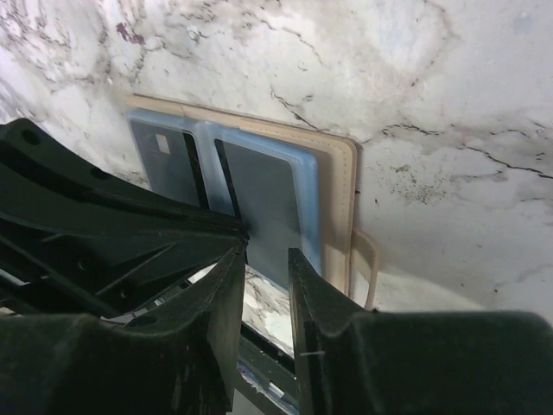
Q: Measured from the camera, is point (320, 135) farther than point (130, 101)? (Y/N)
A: N
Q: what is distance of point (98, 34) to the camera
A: roughly 20.1 cm
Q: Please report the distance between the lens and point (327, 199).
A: roughly 14.4 cm
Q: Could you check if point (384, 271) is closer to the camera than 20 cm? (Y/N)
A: Y
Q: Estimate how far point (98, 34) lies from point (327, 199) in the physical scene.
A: roughly 17.4 cm
